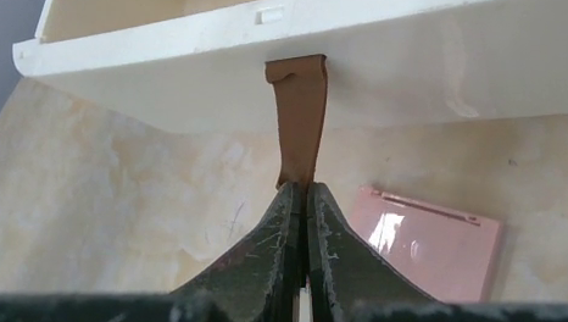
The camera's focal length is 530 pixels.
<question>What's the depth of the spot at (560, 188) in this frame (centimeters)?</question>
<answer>Its depth is about 22.5 centimeters.</answer>
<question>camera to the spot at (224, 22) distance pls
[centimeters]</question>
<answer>15.0 centimeters or so.</answer>
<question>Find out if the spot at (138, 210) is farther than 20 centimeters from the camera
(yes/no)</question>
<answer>yes</answer>
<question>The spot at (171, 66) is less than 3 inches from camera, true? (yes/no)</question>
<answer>no</answer>
